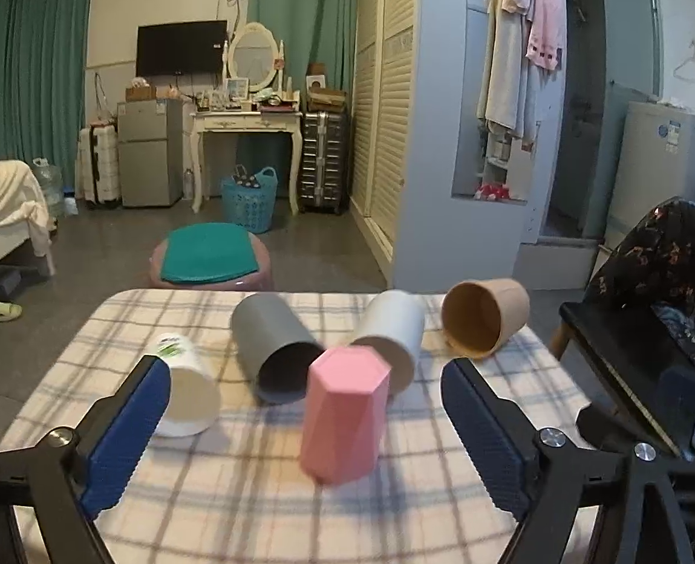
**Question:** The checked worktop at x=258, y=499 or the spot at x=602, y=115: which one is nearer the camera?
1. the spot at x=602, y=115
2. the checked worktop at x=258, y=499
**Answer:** 2

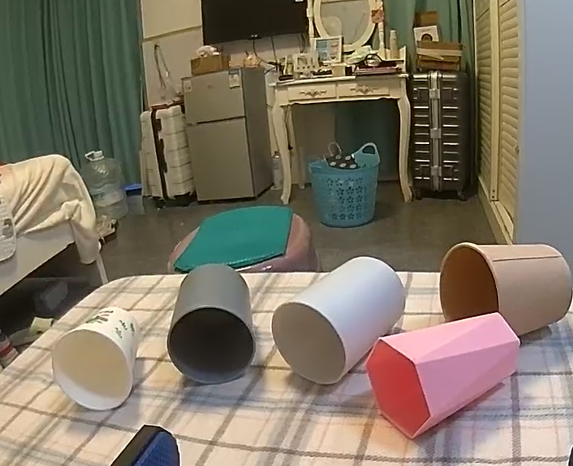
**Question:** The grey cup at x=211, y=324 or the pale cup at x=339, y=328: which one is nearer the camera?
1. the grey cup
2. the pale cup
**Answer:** 2

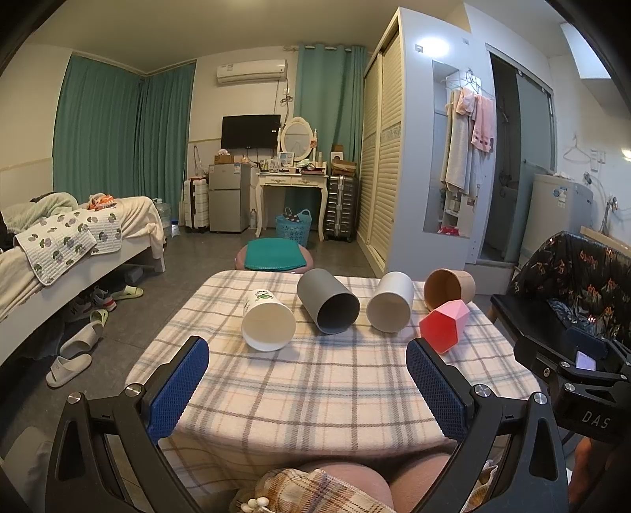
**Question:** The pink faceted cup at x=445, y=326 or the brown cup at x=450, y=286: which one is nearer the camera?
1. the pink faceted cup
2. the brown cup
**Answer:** 1

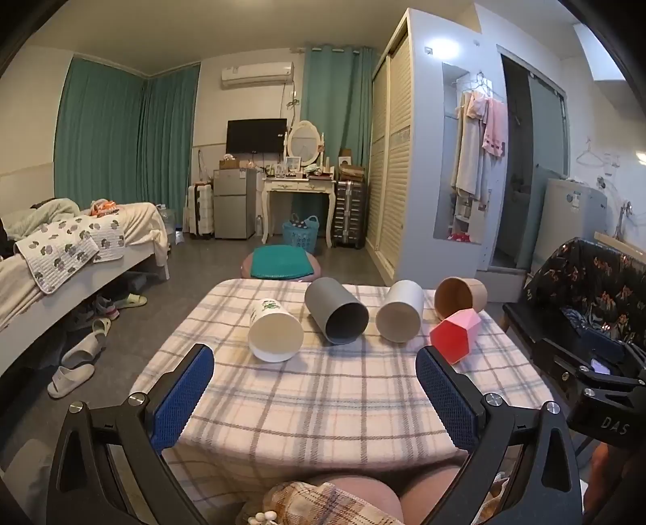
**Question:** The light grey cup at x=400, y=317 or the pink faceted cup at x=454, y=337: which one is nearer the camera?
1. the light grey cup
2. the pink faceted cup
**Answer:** 2

